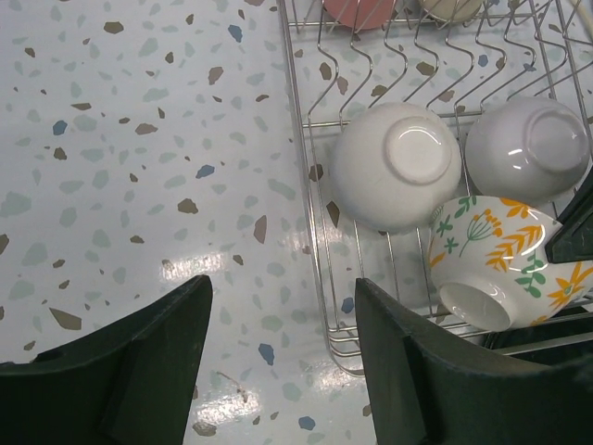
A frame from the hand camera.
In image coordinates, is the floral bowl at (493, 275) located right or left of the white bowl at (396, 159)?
Right
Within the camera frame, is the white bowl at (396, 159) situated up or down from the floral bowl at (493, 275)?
Up
